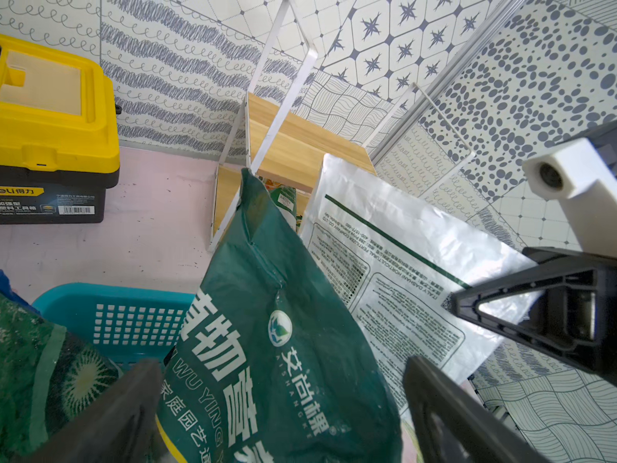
The yellow-and-black plastic toolbox at column 17, row 132 lies at a distance from the basket at column 69, row 299 of about 17.2 cm.
In camera coordinates, the surface at column 574, row 288 has a depth of 18.6 cm.
The distance from the camera to the yellow-and-black plastic toolbox at column 17, row 132 is 23.9 cm.
Of the two, the basket at column 69, row 299 and the tall dark green plastic bag at column 269, row 305, the farther is the basket.
The depth at the surface at column 546, row 251 is 21.4 cm.
The camera's distance to the surface at column 203, row 293 comes out to 16.9 cm.
Of the surface at column 483, row 208 and the surface at column 139, row 414, the lower depth value goes to the surface at column 139, row 414.
In this image, the depth of the surface at column 37, row 247 is roughly 32.8 cm.
